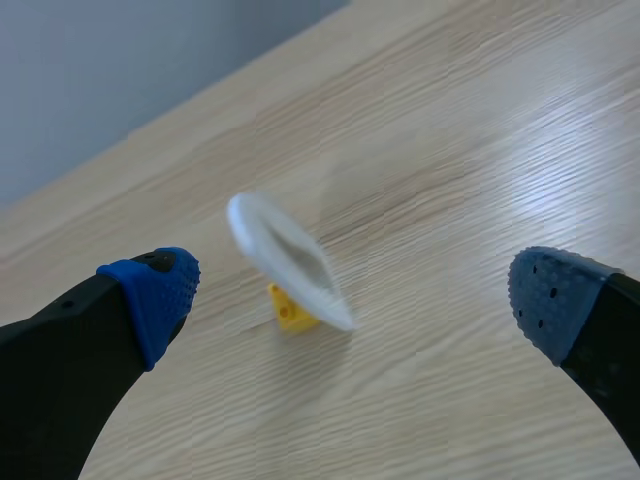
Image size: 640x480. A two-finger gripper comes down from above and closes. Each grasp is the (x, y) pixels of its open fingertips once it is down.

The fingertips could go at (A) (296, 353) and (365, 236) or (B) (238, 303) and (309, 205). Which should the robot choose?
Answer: B

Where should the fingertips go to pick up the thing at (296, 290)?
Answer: [[223, 257], [316, 212]]

